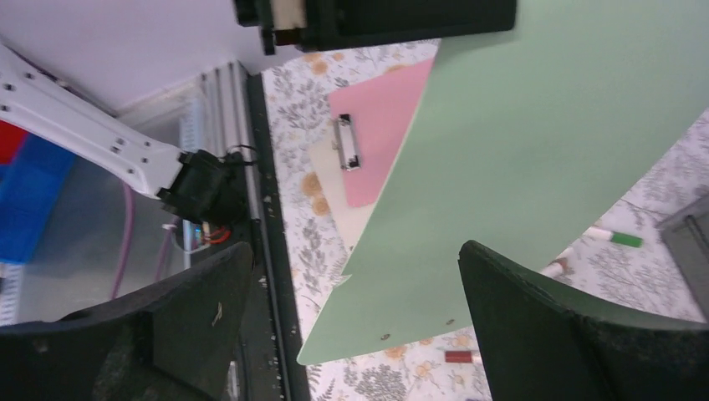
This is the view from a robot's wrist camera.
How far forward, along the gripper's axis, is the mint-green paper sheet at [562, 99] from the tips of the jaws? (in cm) Approx. 6.5 cm.
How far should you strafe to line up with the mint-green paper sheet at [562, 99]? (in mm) Right by 97 mm.
